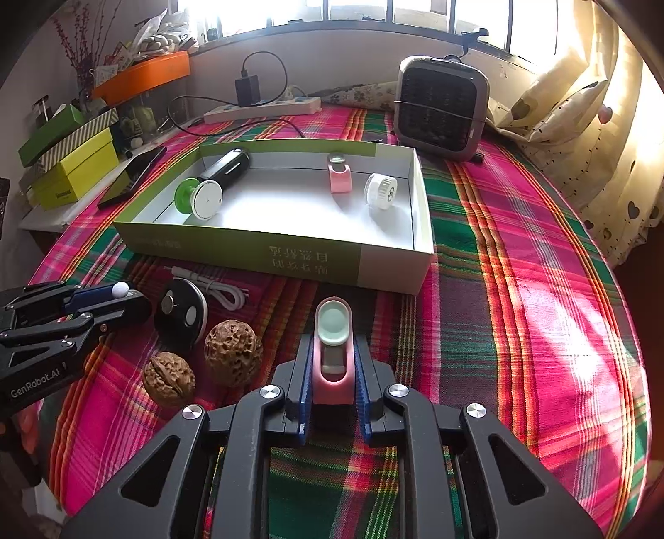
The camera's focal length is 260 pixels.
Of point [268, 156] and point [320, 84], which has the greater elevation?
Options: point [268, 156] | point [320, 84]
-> point [320, 84]
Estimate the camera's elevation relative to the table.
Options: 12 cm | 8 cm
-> 12 cm
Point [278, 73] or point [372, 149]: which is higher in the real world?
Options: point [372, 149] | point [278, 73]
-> point [278, 73]
